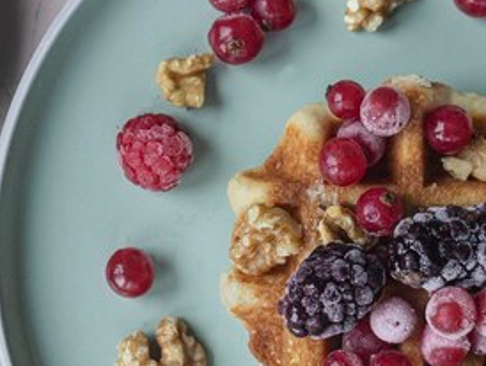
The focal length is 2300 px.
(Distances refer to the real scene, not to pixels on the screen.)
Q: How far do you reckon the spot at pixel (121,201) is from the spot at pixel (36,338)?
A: Around 0.037m
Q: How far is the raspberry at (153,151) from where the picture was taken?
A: Around 0.508m
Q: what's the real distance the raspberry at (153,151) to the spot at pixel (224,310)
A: Around 0.040m
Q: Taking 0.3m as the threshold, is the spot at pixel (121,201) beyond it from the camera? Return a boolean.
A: True
